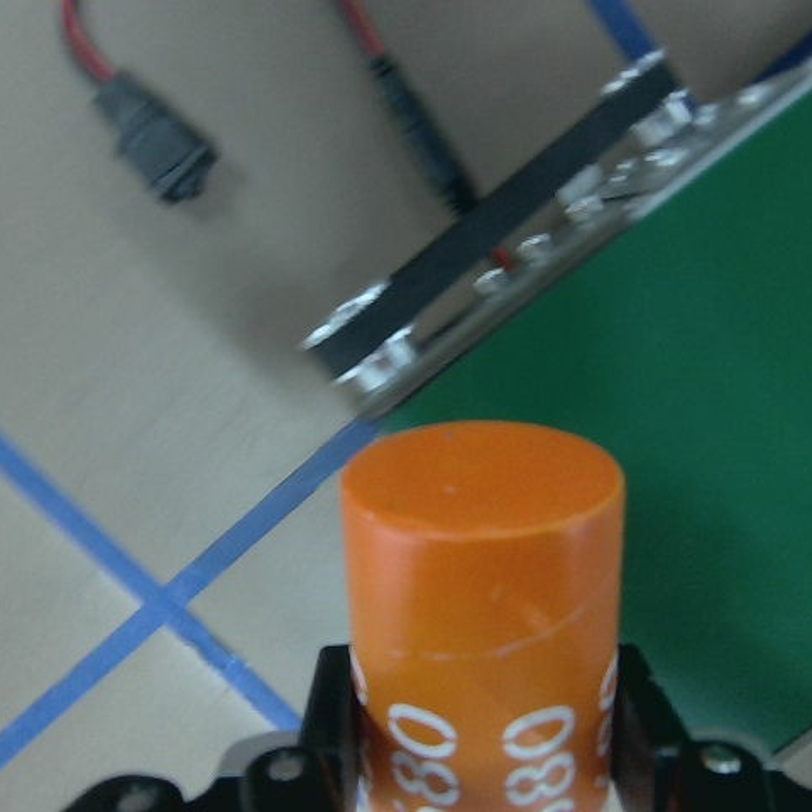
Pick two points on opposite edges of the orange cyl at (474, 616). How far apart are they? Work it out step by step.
Real span ≈ 4.3 cm
Endpoints: (351, 616), (616, 616)
Span in pixels = 616 - 351 = 265 px
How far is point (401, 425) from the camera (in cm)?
20.0
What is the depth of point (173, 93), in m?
0.24
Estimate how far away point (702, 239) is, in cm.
19.4
